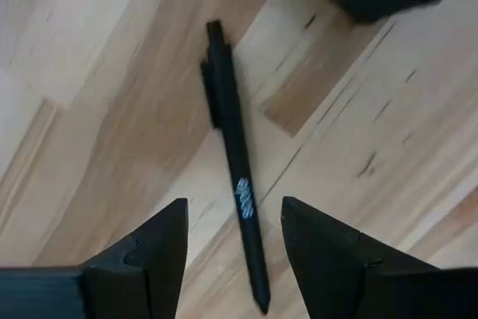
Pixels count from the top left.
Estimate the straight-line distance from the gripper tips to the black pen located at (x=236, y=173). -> 0.9 inches.
